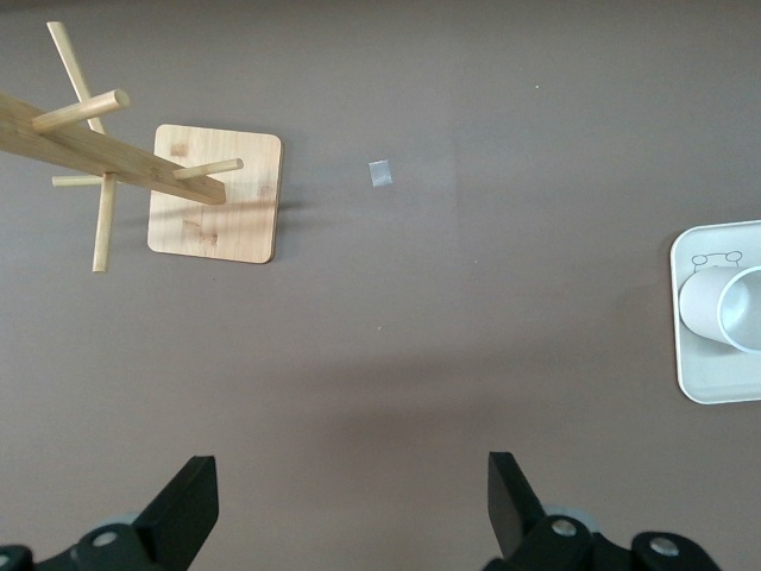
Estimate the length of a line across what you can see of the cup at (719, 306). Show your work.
Physical size: about 8.5 cm
Edge pixels: (719, 267), (719, 340)
Size in pixels = 340 - 267 = 73 px
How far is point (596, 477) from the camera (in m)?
0.587
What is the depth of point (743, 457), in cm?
57.6
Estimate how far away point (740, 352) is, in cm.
56.5
